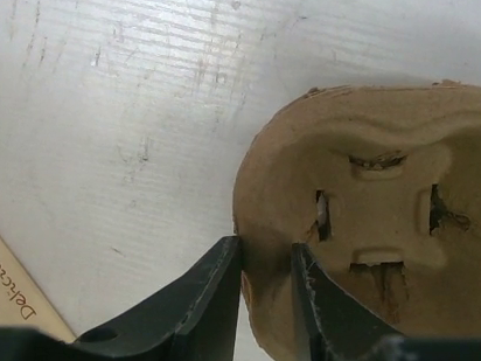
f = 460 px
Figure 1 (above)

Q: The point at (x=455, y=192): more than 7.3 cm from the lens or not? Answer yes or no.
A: Yes
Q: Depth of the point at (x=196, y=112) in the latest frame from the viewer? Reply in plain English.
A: 19.5 cm.
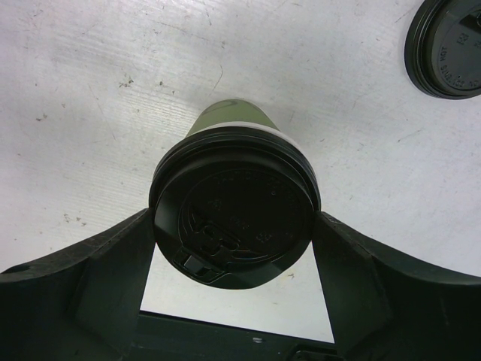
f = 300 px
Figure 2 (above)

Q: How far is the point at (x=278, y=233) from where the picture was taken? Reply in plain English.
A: Its depth is about 14.2 cm.
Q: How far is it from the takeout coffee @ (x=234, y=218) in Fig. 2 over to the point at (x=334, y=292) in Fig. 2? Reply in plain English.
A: They're about 5.3 cm apart.
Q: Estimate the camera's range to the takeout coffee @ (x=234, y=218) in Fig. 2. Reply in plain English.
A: 13.9 cm, roughly.
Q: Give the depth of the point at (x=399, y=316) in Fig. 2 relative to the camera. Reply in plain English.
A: Looks like 6.9 cm.
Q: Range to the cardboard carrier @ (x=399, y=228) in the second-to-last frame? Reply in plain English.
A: About 18.0 cm from the camera.
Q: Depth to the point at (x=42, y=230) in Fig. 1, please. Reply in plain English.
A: The point at (x=42, y=230) in Fig. 1 sits about 21.5 cm away.
